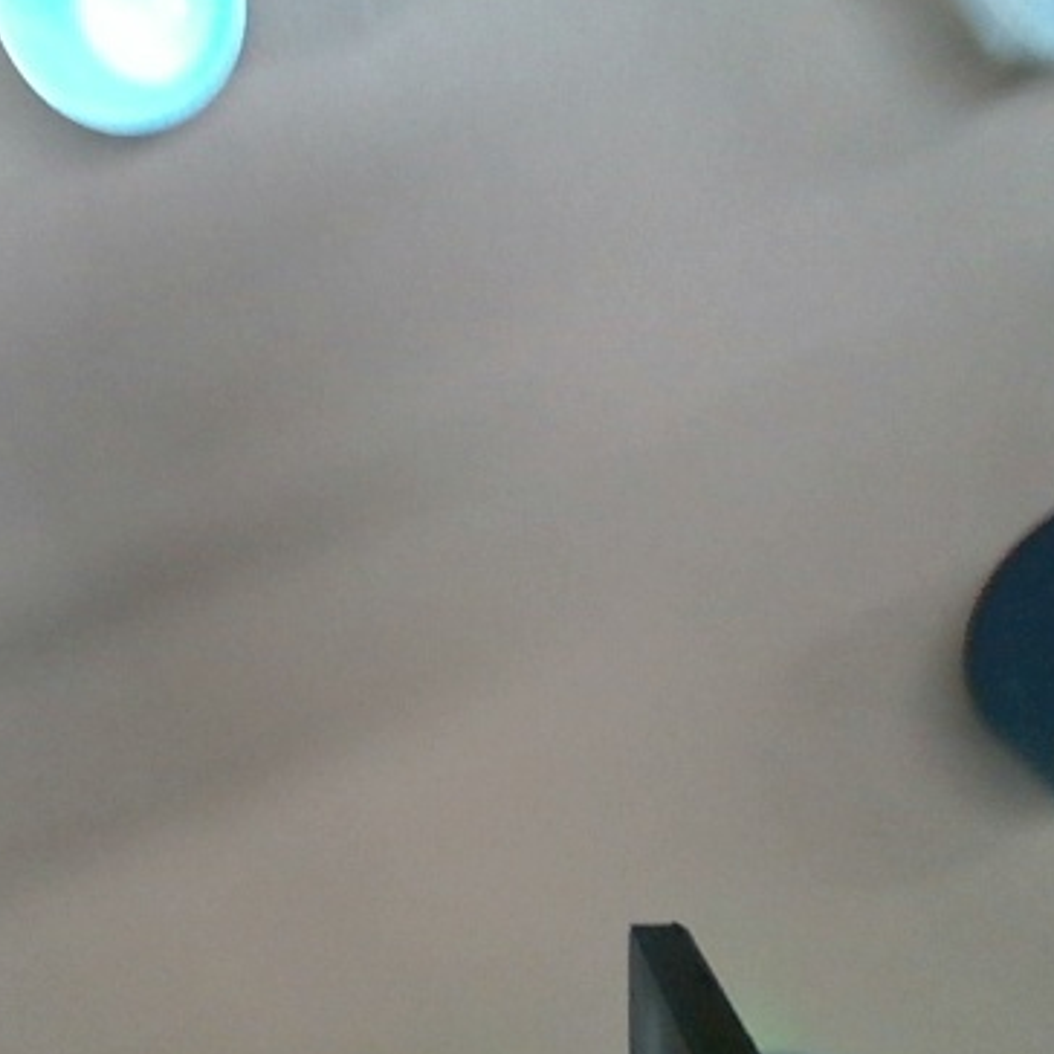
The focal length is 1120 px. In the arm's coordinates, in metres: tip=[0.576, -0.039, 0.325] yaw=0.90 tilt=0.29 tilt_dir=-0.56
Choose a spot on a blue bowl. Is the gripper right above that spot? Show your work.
Blue bowl: pixel (117, 1)
Where the gripper would land: (315, 360)
Gap right in the picture: about -0.068 m
Gap up in the picture: about 0.137 m
Picture right, in the arm's axes = (cos(yaw), sin(yaw)) = (cos(0.90), sin(0.90)) = (0.622, 0.783)
Picture up, in the arm's axes = (-sin(yaw), cos(yaw)) = (-0.783, 0.622)
Move = gap right * picture right + gap up * picture up = -0.068 * (0.622, 0.783) + 0.137 * (-0.783, 0.622) = (-0.150, 0.032) m
New position = tip + move = (0.576, -0.039) + (-0.150, 0.032) = (0.426, -0.007) m
Length of the move = sqrt((-0.150)^2 + 0.032^2) = 0.153 m
Lined up (within 0.02 m)? 0.153 >= 0.02, so no
